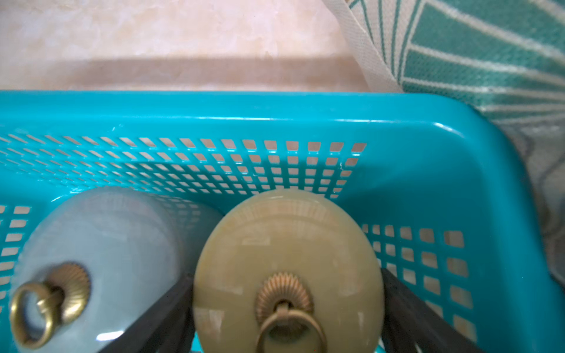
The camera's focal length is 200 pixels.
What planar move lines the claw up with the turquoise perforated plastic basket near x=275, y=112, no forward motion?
Go 0.4 centimeters to the left and 7.1 centimeters up.
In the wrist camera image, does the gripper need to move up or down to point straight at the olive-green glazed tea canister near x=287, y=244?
The gripper should go up.
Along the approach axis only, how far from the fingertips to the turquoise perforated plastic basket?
The turquoise perforated plastic basket: 2.7 centimeters.
